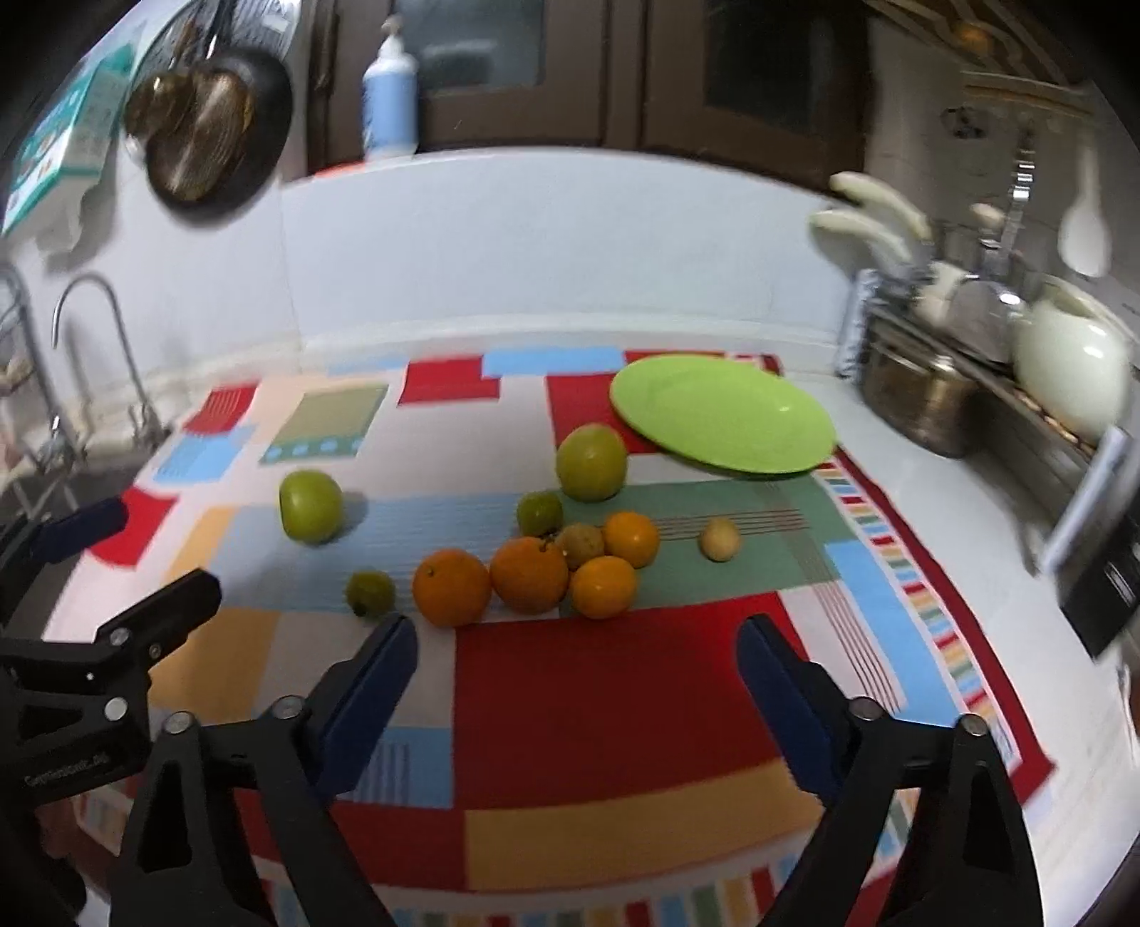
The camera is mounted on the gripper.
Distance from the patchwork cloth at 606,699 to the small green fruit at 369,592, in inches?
Roughly 5.2 in.

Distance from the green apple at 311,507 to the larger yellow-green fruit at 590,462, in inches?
Roughly 7.1 in.

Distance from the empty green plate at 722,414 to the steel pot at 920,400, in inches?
Roughly 10.0 in.

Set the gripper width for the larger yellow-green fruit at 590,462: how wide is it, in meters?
It measures about 0.048 m.

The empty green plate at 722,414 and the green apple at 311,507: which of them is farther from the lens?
My answer is the empty green plate.

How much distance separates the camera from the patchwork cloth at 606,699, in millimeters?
About 192 mm from the camera.

